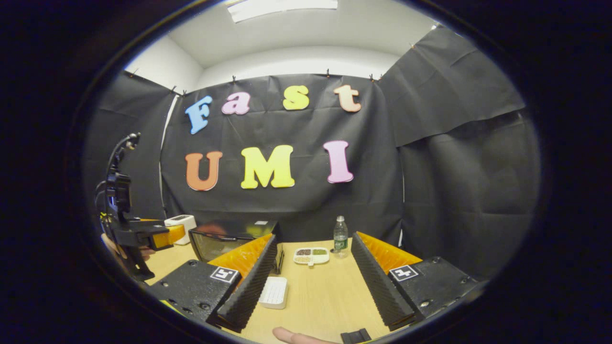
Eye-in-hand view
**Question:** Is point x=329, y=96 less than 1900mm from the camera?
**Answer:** yes

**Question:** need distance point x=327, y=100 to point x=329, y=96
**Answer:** about 49mm

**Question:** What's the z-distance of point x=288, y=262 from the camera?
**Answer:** about 575mm

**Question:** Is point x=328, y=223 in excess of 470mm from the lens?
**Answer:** yes

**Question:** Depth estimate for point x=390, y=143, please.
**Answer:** about 995mm

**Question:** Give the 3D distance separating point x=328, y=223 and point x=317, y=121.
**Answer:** about 791mm

